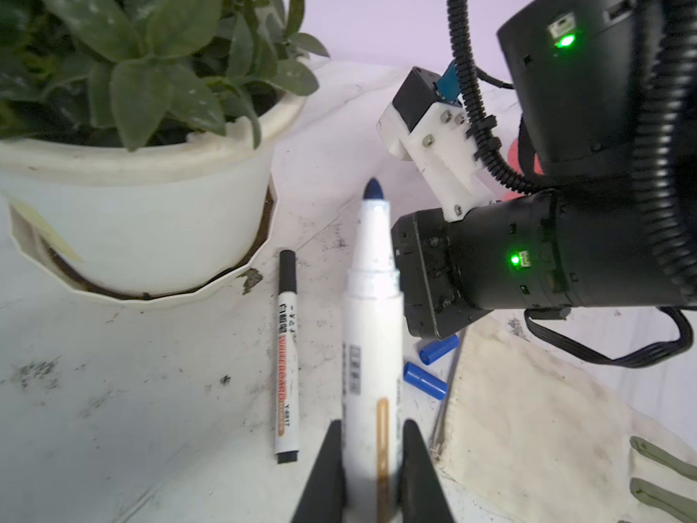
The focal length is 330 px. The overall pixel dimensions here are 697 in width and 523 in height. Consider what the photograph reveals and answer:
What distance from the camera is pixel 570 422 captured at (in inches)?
10.50

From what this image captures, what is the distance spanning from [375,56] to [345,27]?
6.1cm

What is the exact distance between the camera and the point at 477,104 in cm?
17.8

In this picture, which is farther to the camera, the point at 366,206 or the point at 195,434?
the point at 195,434

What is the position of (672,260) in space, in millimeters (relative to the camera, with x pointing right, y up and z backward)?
(111, 0, -105)

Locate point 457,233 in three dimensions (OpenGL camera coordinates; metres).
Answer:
(0.061, 0.015, -0.180)

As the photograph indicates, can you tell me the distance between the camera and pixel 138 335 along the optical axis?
22.6 cm

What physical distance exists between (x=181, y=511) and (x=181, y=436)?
0.035m

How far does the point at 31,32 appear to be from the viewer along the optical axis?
4.33 inches

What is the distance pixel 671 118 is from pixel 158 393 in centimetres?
27.2

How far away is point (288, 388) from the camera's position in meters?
0.221

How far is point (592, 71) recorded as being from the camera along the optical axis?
4.04 inches

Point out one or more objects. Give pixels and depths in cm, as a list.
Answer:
- plant pot (137,216): 15.5 cm
- uncapped pen (372,288): 6.7 cm

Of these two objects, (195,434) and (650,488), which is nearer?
(195,434)

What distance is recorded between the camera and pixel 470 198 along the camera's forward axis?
192 mm

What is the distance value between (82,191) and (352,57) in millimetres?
404

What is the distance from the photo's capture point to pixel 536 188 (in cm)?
17.0

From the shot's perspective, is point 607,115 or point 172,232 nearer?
point 607,115
